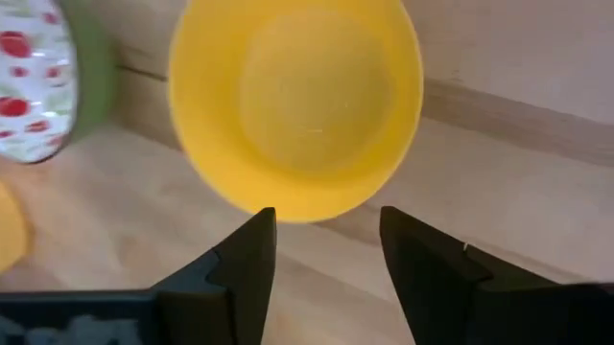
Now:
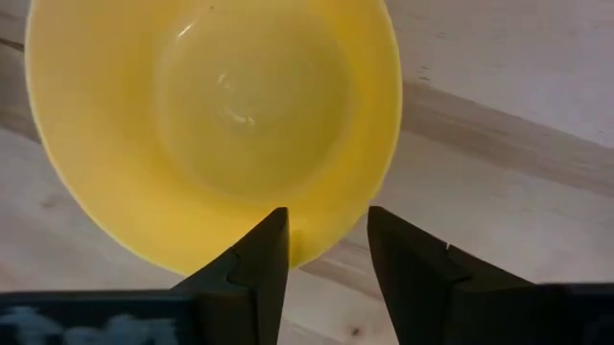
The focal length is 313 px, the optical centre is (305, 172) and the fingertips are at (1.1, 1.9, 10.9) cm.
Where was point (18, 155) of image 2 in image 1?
[147, 155]
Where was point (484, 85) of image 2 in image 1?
[507, 82]
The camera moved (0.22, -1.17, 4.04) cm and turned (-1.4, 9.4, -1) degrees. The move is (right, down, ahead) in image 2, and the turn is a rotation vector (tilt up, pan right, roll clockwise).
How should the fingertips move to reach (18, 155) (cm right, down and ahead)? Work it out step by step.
In image 1: (147, 155)
Lens distortion: small
Corrected for the turn = (147, 155) rotated by (1.4, -9.4, 1) degrees = (76, 142)
Shift in x = 76 - 18 = 58 px
Pixels from centre = 76 - 305 = -229 px
Depth = (focal length × move right - pixels from centre × move ahead) / shift = (313 × 0.22 - (-229) × 4.04) / 58 = (68.86 - (-925.16)) / 58 = 994.02 / 58 = 17.1 cm
Right of the camera ≈ -15.9 cm
Down from the camera ≈ -0.9 cm
Offset = (right, down, depth) - fingertips = (-15.9, -0.9, 17.1) - (1.1, 1.9, 10.9) = (-17.0, -2.8, 6.2) cm
Would the fingertips close on that exact spot? no
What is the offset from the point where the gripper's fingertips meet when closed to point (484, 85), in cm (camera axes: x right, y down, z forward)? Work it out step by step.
In image 1: (507, 82)
Lens distortion: small
Corrected for the turn = (507, 82) rotated by (1.4, -9.4, 1) degrees = (443, 85)
Shift in x = 443 - 484 = -41 px
Pixels from centre = 443 - 305 = 138 px
Depth = (focal length × move right - pixels from centre × move ahead) / shift = (313 × 0.22 - 138 × 4.04) / (-41) = (68.86 - 557.52) / (-41) = -488.66 / (-41) = 11.9 cm
Right of the camera = (x - centre x) × depth / focal length = (484 - 305) × 11.9 / 313 = 6.8 cm
Down from the camera = (y - centre y) × depth / focal length = (85 - 172) × 11.9 / 313 = -3.3 cm
Offset = (right, down, depth) - fingertips = (6.8, -3.3, 11.9) - (1.1, 1.9, 10.9) = (5.7, -5.2, 1.0) cm
Would the fingertips close on that exact spot? no
